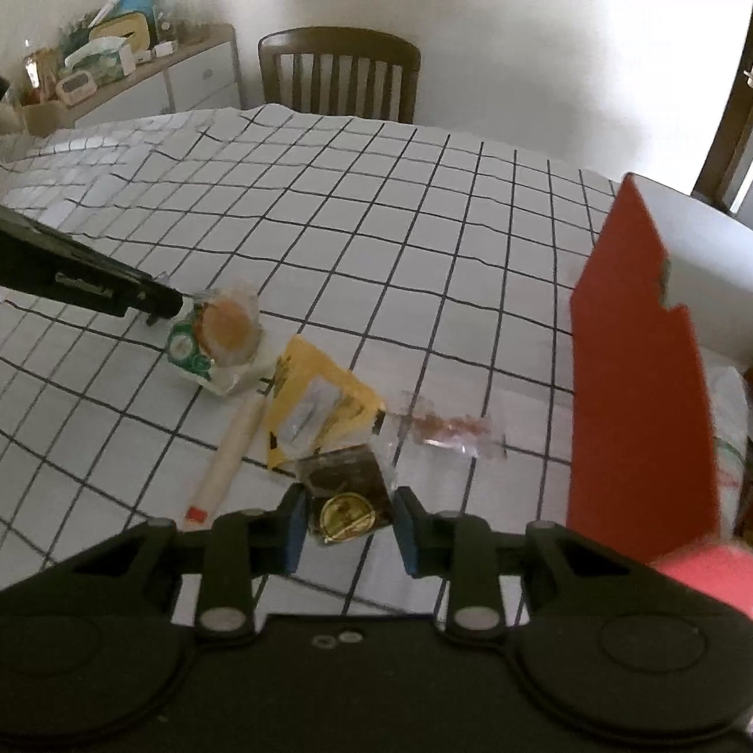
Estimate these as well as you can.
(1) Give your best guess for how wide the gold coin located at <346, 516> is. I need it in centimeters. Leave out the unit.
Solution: 1.8
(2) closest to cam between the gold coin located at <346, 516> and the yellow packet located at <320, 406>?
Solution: gold coin
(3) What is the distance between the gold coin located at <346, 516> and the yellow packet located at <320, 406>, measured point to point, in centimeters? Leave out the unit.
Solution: 7.0
